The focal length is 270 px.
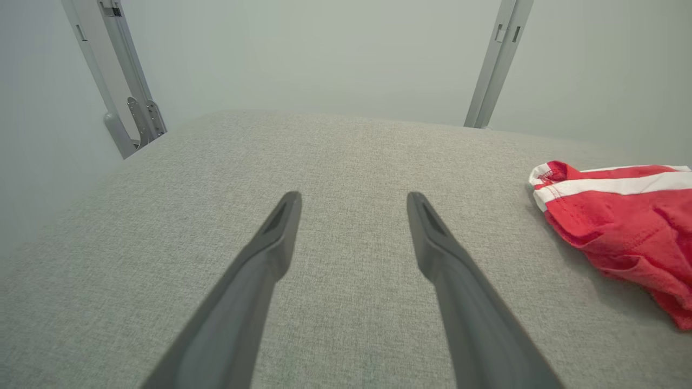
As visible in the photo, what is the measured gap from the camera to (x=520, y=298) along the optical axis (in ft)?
0.618

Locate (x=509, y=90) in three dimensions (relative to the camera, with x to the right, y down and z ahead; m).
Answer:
(0.441, -0.256, 0.701)

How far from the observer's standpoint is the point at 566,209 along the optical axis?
0.730ft

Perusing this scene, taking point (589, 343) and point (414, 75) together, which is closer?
point (589, 343)

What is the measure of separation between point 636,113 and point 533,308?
876 mm

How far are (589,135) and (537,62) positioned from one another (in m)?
0.286

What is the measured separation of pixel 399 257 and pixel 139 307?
0.194m

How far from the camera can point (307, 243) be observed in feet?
0.728

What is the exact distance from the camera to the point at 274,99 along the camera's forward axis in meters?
0.785

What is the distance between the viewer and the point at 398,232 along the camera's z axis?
23.3 centimetres

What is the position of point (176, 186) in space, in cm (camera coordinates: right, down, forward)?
(-18.4, 0.2, 28.1)

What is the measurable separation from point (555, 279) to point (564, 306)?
2.3 centimetres

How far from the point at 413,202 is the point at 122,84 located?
100.1cm

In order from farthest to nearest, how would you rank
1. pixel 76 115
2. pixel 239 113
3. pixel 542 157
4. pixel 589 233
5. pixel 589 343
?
pixel 76 115
pixel 239 113
pixel 542 157
pixel 589 233
pixel 589 343

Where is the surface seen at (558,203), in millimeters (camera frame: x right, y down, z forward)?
(189, 17, 229)

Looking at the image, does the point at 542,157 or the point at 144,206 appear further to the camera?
the point at 542,157

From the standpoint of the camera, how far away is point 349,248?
21.9 centimetres

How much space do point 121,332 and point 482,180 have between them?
1.139 ft

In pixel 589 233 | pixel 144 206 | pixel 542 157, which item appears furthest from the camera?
pixel 542 157

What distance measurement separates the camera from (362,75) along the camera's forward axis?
720 mm

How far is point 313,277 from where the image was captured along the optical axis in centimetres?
19.9

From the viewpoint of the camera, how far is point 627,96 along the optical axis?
2.171 ft

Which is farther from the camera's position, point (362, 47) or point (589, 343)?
point (362, 47)
